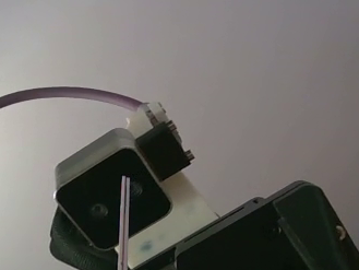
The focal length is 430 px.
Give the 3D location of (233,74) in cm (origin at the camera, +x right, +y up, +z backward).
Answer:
(8.0, 9.1, -68.2)

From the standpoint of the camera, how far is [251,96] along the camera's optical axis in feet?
2.26

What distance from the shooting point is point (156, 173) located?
0.19 metres

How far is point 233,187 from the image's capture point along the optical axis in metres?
0.70

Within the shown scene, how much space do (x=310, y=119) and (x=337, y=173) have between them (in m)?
0.10

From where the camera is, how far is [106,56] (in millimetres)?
665

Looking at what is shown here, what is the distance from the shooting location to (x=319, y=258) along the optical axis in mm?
157

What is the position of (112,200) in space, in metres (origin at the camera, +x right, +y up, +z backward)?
(-0.030, -0.029, -0.189)

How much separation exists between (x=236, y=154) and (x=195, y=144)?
66 mm

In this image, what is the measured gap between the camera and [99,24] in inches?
25.89

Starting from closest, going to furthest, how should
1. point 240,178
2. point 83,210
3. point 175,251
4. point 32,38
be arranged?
point 83,210 < point 175,251 < point 32,38 < point 240,178

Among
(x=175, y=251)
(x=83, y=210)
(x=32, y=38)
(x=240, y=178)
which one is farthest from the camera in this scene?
(x=240, y=178)

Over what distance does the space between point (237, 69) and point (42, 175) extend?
0.35m

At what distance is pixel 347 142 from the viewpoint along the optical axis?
0.70 metres

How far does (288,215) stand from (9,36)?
59.6 cm

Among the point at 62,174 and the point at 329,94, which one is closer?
the point at 62,174

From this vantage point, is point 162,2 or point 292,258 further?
point 162,2

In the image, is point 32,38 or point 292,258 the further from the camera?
point 32,38

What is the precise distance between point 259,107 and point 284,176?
119 millimetres

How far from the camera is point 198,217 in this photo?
21.2 centimetres

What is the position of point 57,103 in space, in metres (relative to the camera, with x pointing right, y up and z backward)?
(-0.193, 0.050, -0.661)

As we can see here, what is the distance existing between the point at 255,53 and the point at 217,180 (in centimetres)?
20.7

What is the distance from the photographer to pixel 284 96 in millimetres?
690
